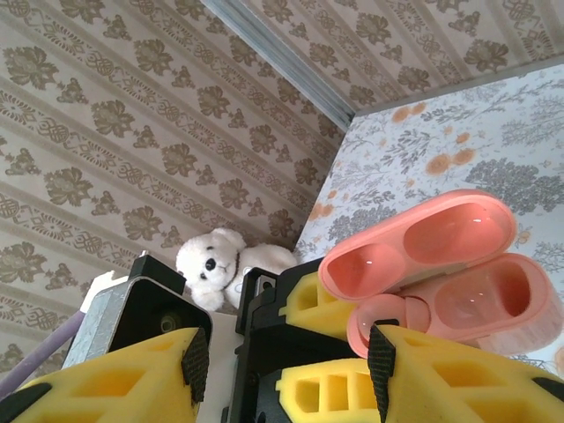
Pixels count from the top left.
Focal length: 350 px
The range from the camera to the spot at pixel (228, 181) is 28.9 inches.
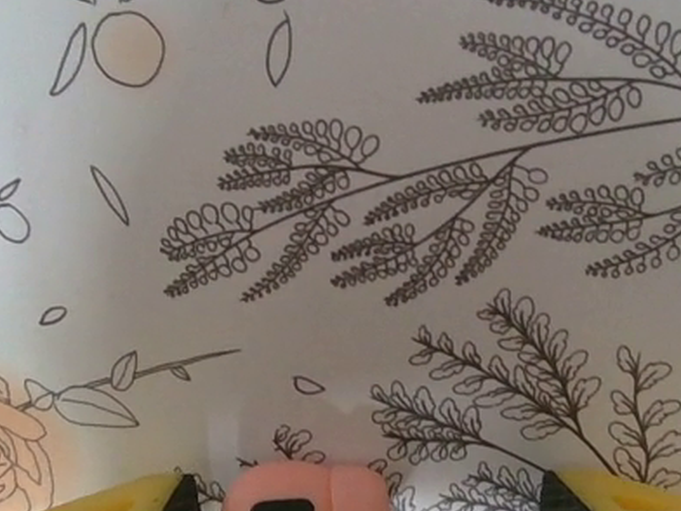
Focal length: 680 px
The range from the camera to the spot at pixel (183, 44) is 3.3 inches.
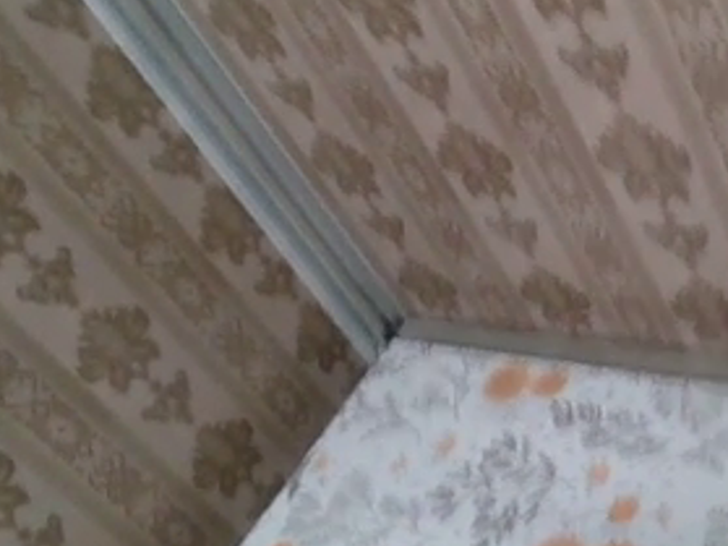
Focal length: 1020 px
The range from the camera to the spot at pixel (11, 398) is 30.1 inches.
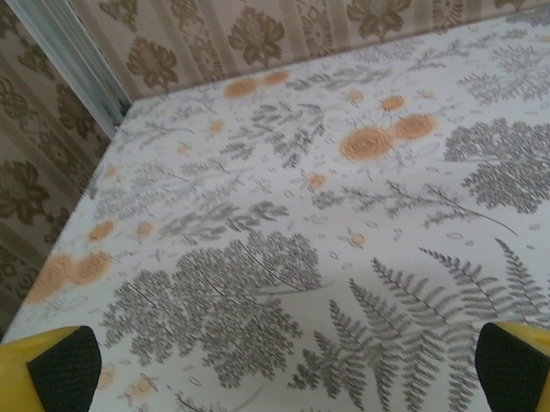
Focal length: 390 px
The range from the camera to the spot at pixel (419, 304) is 8.4 inches.
